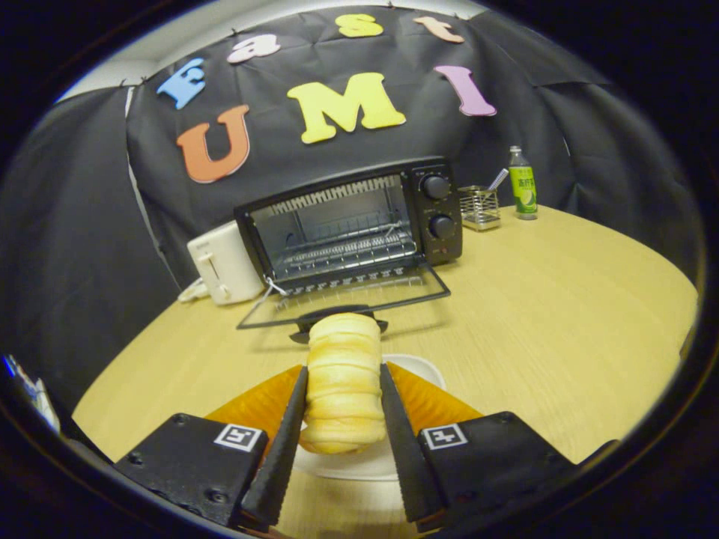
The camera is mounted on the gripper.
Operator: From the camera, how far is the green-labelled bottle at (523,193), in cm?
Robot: 45.5
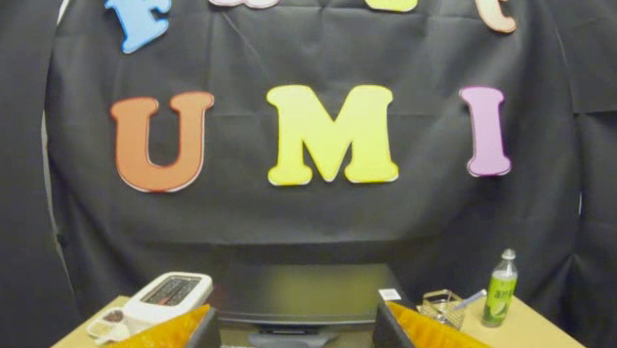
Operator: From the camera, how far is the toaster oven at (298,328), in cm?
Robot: 37.5
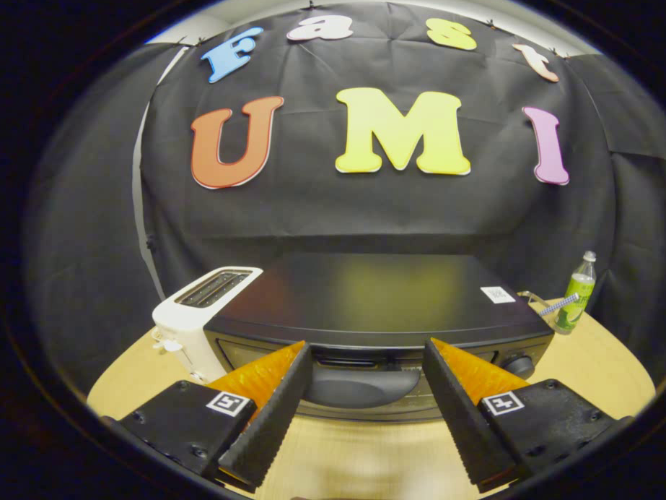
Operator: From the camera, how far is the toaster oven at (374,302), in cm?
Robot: 22.1
